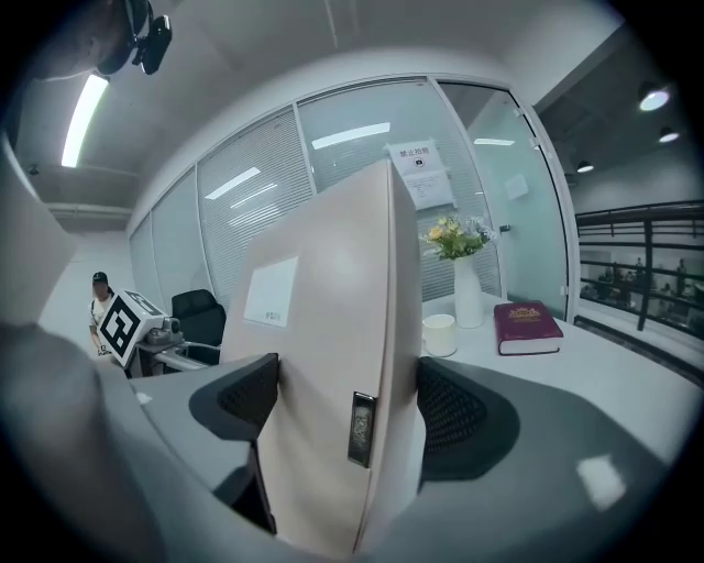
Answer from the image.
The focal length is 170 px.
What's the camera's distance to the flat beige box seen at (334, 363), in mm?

70

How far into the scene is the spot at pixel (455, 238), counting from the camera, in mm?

408

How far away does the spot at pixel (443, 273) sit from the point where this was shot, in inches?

37.2

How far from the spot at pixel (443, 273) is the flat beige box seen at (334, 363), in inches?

41.3

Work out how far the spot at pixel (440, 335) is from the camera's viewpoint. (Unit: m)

0.370

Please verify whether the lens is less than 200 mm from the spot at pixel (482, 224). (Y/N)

N

